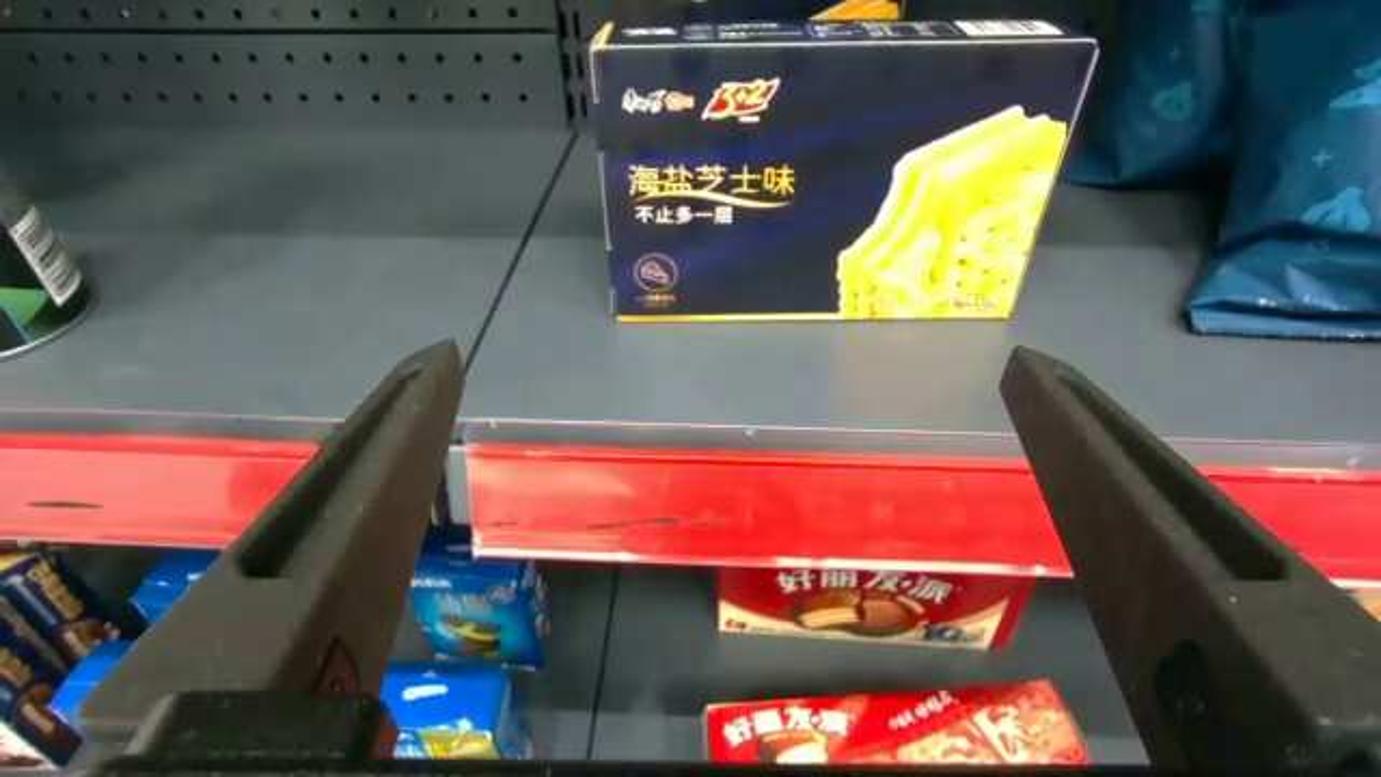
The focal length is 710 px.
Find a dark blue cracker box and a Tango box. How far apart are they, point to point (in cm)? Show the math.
Dark blue cracker box: pixel (477, 596), depth: about 54.7 cm
Tango box: pixel (831, 152), depth: about 26.2 cm
Difference across the image: about 33.1 cm
Depth difference = 54.7 - 26.2 = 28.5 cm
Total distance = sqrt(difference across the image^2 + depth difference^2) = sqrt(33.1^2 + 28.5^2) = 43.7 cm
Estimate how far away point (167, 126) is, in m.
0.470
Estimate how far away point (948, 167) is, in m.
0.265
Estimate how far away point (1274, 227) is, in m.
0.278
